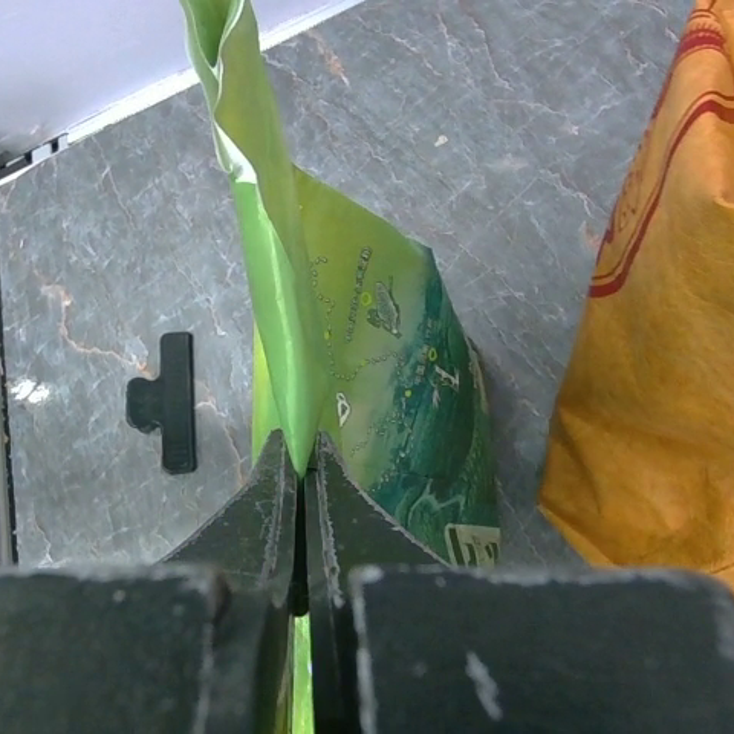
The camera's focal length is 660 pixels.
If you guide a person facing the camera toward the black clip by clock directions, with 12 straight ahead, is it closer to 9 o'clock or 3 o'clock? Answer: 3 o'clock
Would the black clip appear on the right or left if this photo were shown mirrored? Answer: right
